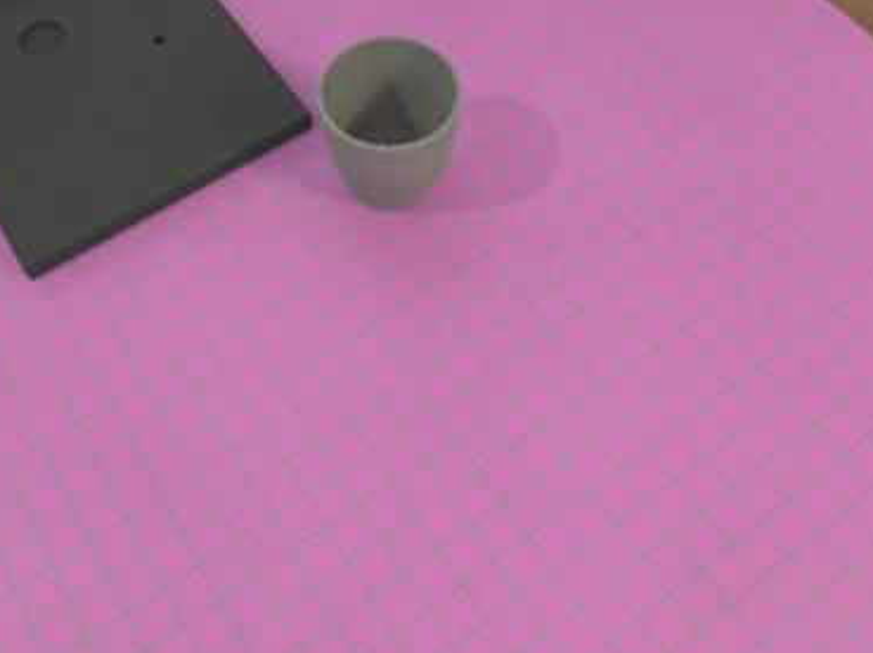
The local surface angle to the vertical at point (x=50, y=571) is 90 degrees.
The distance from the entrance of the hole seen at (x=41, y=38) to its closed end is 0.4 cm.
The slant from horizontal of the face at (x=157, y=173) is 0 degrees.
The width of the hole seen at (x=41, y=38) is 1.9 cm.
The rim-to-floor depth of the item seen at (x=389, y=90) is 4.2 cm.
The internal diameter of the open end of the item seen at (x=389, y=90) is 4.4 cm.
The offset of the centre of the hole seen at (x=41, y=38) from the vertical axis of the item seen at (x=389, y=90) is 14.6 cm.
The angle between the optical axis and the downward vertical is 25 degrees.
